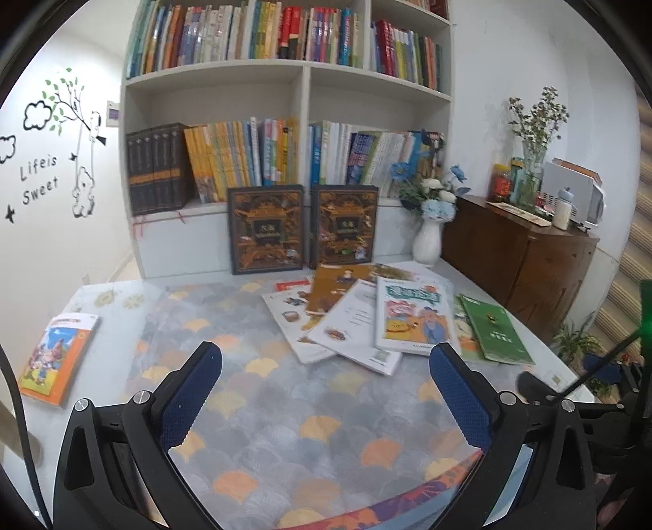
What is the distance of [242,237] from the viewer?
61.7 cm

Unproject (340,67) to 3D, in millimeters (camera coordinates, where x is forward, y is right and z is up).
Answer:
(490, 45, 534)

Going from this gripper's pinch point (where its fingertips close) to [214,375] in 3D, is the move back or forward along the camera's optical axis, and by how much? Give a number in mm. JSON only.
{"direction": "back", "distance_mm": 33}

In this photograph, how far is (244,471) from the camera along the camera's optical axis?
224 millimetres

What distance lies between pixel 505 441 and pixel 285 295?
53.4cm

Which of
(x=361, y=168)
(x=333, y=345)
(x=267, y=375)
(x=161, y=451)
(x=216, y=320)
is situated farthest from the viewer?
(x=361, y=168)

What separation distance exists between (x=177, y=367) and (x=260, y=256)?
14.69 inches

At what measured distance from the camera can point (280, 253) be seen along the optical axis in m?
0.667

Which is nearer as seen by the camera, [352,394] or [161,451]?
[161,451]

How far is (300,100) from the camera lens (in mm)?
529

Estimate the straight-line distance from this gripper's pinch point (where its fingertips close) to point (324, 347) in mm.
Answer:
303

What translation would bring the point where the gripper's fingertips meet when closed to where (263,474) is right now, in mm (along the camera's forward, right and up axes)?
(94, -72, -213)

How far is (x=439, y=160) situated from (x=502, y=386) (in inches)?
28.30

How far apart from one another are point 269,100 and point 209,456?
0.899 m

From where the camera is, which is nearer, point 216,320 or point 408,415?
point 408,415

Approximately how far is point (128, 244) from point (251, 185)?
2505 millimetres

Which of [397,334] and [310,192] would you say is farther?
[310,192]

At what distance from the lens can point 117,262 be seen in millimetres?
1892

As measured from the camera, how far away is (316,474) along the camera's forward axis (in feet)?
0.760

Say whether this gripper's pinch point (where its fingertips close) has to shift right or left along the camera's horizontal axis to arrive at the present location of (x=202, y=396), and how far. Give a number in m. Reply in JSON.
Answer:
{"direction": "left", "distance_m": 0.049}

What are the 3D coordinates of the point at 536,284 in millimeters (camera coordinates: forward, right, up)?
(591, 696, -41)

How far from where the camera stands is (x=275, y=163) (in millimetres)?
631

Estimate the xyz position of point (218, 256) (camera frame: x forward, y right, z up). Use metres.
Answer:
(0.652, -0.290, 0.042)

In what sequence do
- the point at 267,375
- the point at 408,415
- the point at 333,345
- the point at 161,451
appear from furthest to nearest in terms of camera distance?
the point at 333,345 → the point at 267,375 → the point at 408,415 → the point at 161,451

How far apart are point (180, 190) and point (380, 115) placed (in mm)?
731

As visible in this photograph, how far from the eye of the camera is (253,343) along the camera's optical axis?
1.417 feet

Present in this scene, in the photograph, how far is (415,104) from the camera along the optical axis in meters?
0.770
